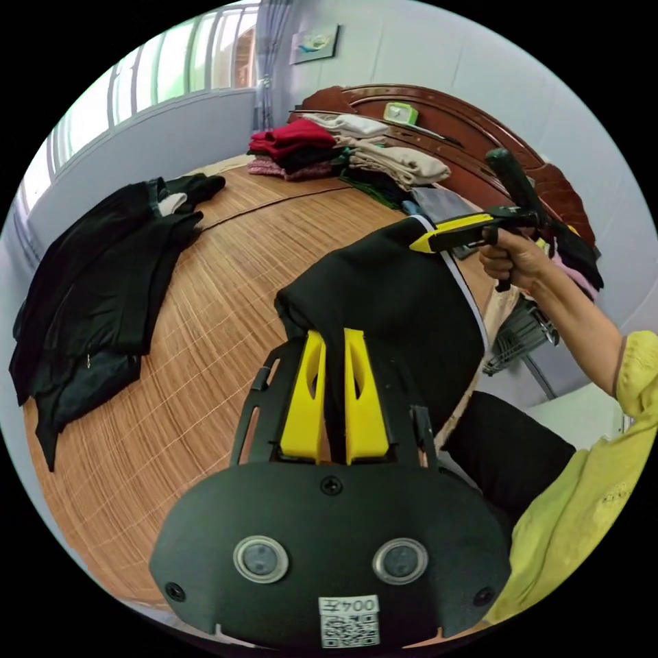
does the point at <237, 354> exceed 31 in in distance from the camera No
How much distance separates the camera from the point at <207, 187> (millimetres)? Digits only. 606
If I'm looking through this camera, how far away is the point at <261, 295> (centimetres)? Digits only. 42.1
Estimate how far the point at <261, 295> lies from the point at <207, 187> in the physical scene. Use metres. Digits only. 0.721
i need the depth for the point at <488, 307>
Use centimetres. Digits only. 50.1
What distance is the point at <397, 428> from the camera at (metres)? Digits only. 0.068
